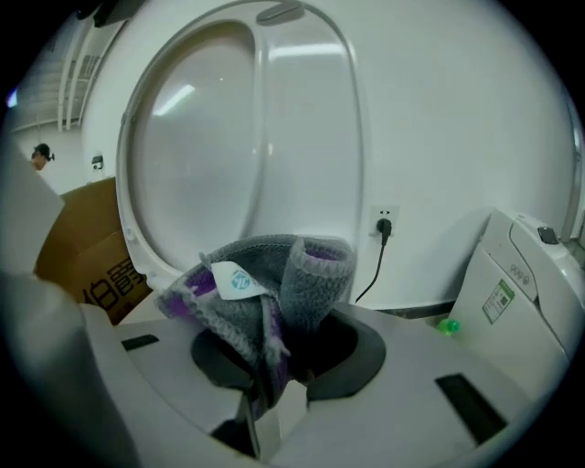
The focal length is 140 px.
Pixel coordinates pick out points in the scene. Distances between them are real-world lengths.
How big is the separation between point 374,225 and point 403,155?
17.9cm

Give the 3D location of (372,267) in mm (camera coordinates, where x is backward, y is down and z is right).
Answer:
(-351, 103, 225)

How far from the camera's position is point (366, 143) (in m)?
0.247

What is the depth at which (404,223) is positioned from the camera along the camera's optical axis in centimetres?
29.4

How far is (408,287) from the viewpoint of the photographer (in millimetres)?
360

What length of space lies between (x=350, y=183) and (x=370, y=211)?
84 mm

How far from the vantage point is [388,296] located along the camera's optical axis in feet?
1.267

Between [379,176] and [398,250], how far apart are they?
207 mm

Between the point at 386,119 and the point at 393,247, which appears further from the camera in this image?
the point at 393,247

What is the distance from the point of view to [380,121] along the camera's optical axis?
22.2 centimetres

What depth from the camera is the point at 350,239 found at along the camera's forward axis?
1.076 feet

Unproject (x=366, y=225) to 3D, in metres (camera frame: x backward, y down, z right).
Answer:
(-0.313, -0.014, 0.182)

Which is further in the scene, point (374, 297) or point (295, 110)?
point (374, 297)

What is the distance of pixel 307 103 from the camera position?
23.5cm

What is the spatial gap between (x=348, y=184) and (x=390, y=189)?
104mm

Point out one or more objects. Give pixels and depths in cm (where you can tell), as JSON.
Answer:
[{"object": "white appliance", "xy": [521, 275]}, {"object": "wall plug", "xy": [384, 224], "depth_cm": 29.6}]

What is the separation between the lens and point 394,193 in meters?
0.275
